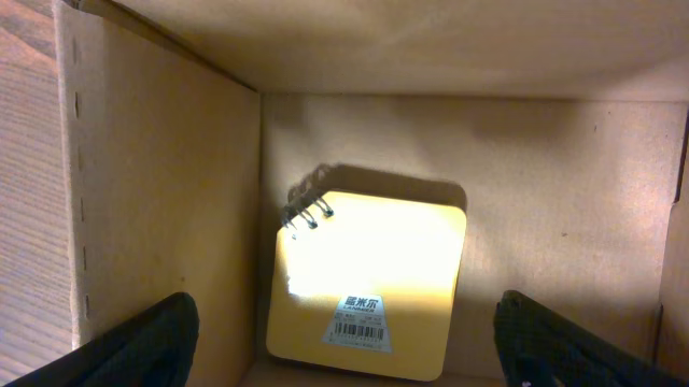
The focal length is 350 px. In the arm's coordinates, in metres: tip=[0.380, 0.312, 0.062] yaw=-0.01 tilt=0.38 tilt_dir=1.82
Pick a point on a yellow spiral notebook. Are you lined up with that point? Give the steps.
Yellow spiral notebook: at (369, 247)
Where the gripper would land: (354, 265)
Error right in the image: about 0.007 m
Error up in the image: about 0.008 m
Image right, in the arm's axes = (cos(yaw), sin(yaw)) = (cos(-0.01), sin(-0.01)) = (1.000, -0.010)
Image up, in the arm's axes = (-sin(yaw), cos(yaw)) = (0.010, 1.000)
Move = error right * image right + error up * image up = 0.007 * (1.000, -0.010) + 0.008 * (0.010, 1.000) = (0.007, 0.008) m
New position = tip + move = (0.380, 0.312) + (0.007, 0.008) = (0.387, 0.320) m
Length of the move = sqrt(0.007^2 + 0.008^2) = 0.011 m
Lined up (within 0.02 m)? 0.011 < 0.02, so yes
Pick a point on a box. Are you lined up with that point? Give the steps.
Box: at (496, 106)
Where the gripper would land: (354, 265)
Error right in the image: about 0.061 m
Error up in the image: about 0.069 m
Image right, in the arm's axes = (cos(yaw), sin(yaw)) = (cos(-0.01), sin(-0.01)) = (1.000, -0.010)
Image up, in the arm's axes = (-sin(yaw), cos(yaw)) = (0.010, 1.000)
Move = error right * image right + error up * image up = 0.061 * (1.000, -0.010) + 0.069 * (0.010, 1.000) = (0.062, 0.068) m
New position = tip + move = (0.380, 0.312) + (0.062, 0.068) = (0.442, 0.380) m
Length of the move = sqrt(0.062^2 + 0.068^2) = 0.092 m
Lined up (within 0.02 m)? 0.092 >= 0.02, so no
